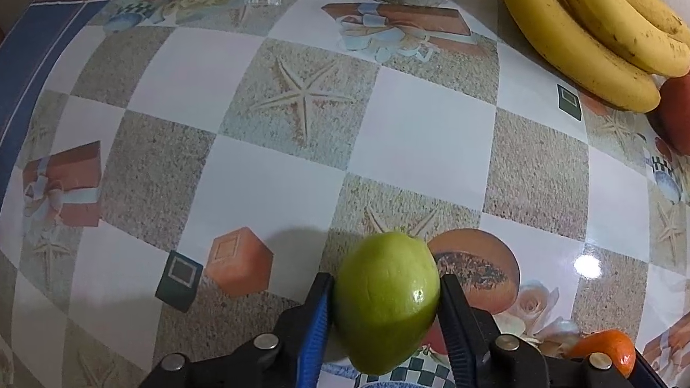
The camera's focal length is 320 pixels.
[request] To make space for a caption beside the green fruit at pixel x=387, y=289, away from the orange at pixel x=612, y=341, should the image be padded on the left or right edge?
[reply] Left.
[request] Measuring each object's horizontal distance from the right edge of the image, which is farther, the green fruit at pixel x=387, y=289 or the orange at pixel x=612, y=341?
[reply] The green fruit.
